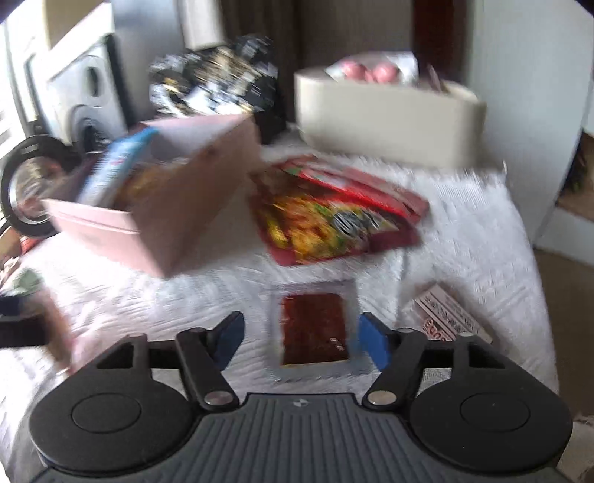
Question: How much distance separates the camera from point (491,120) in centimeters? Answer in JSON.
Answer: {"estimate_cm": 65.9}

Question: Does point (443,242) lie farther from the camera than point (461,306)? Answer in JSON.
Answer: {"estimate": true}

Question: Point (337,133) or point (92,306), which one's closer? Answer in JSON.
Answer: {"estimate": "point (92,306)"}

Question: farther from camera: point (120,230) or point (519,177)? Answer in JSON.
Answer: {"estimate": "point (519,177)"}

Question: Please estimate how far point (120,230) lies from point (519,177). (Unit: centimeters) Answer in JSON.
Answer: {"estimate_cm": 109.3}

